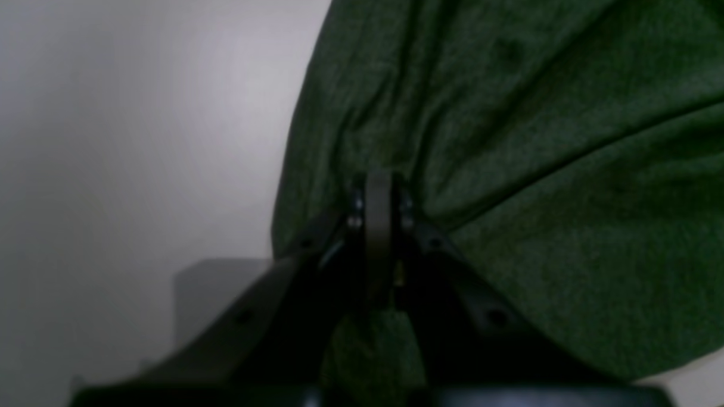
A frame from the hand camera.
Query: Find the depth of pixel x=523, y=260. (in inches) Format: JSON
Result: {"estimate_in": 6.0}
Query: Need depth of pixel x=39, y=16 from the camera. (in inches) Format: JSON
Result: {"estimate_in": 5.5}
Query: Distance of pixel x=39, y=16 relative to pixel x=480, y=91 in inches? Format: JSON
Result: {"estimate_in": 7.5}
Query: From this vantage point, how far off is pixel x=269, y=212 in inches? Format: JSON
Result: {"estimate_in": 5.6}
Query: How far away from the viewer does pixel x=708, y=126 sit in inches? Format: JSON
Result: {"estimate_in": 5.6}
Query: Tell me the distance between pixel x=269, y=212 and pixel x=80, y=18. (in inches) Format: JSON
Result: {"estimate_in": 4.5}
